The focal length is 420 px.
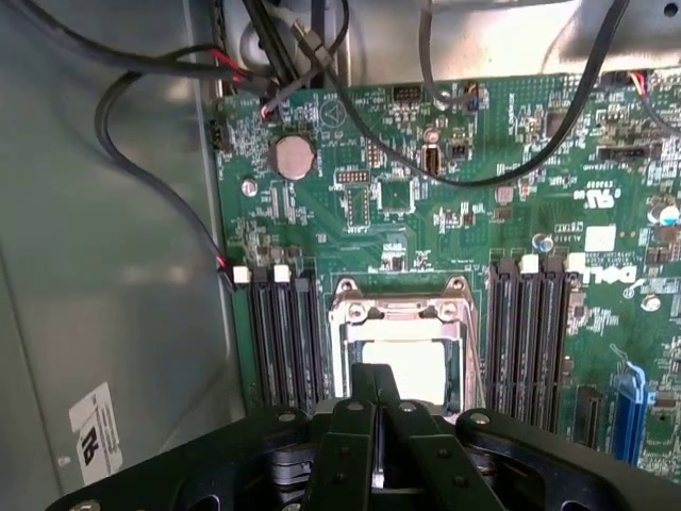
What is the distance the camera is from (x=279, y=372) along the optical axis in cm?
23.2

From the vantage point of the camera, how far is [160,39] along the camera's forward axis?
0.164 metres

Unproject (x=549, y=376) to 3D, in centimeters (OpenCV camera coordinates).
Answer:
(10.8, 6.0, 21.4)

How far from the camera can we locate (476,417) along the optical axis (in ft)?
0.344

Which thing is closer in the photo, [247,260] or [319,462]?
[319,462]

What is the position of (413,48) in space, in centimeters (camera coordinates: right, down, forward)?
(3.5, -10.1, 19.8)

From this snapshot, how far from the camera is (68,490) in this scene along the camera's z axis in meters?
0.113

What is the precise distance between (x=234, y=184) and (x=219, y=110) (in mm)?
36

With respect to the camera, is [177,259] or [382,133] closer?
[177,259]

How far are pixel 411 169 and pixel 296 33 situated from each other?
0.259 feet

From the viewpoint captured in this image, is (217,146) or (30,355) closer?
(30,355)

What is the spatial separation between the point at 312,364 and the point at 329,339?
0.059 ft

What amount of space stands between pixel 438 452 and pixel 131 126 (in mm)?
137

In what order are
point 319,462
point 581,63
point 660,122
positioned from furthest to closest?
point 581,63, point 660,122, point 319,462

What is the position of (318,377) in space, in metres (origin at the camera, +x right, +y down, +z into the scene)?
(-0.012, 0.065, 0.231)

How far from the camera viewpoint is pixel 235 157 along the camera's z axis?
0.207 metres

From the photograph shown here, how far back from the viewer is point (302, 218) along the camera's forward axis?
0.692 ft

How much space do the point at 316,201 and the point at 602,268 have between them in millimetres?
143

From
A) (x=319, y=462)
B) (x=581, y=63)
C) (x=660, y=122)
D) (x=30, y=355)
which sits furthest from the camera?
(x=581, y=63)

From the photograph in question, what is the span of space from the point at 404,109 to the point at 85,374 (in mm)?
163

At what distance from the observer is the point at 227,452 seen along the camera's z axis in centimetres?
8.8

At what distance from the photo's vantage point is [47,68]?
0.353 feet

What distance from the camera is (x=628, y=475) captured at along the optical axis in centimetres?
7.8
